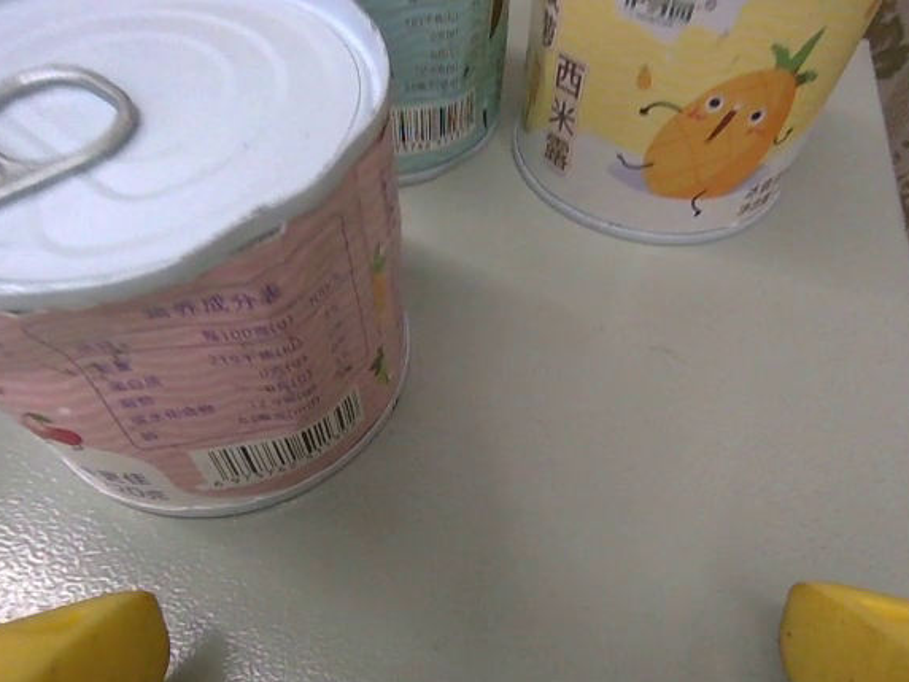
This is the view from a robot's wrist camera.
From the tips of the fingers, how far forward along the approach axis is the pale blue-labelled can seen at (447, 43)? 0.088 m
